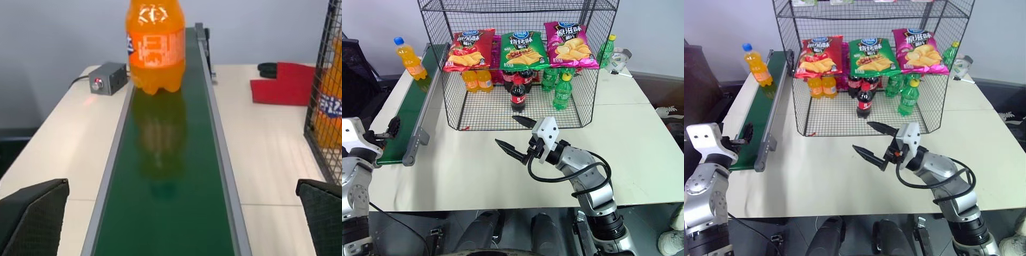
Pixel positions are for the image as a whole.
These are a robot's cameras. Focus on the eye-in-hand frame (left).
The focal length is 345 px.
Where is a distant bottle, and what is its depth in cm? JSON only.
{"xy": [155, 29], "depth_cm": 34.8}
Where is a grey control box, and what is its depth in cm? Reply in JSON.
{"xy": [107, 79], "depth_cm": 57.7}
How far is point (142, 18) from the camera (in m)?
0.347
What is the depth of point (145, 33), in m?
0.351
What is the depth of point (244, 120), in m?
0.466
